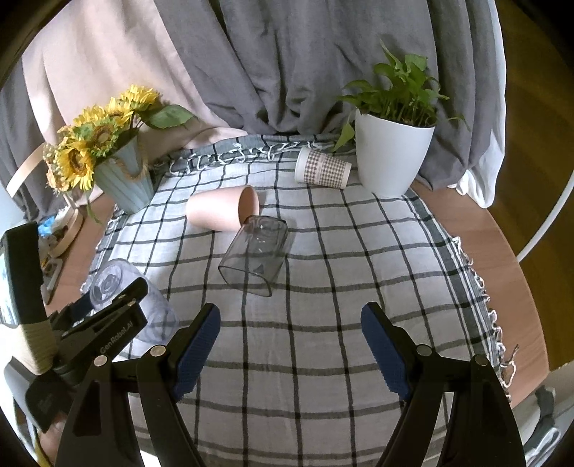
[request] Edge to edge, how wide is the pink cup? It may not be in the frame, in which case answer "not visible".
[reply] 0.065 metres
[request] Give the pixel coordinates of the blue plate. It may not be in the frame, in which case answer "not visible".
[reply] not visible
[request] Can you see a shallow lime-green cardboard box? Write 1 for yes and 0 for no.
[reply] 0
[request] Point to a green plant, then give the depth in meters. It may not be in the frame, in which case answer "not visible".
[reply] 390,155, 0.300 metres
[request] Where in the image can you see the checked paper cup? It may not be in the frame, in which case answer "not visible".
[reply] 323,168
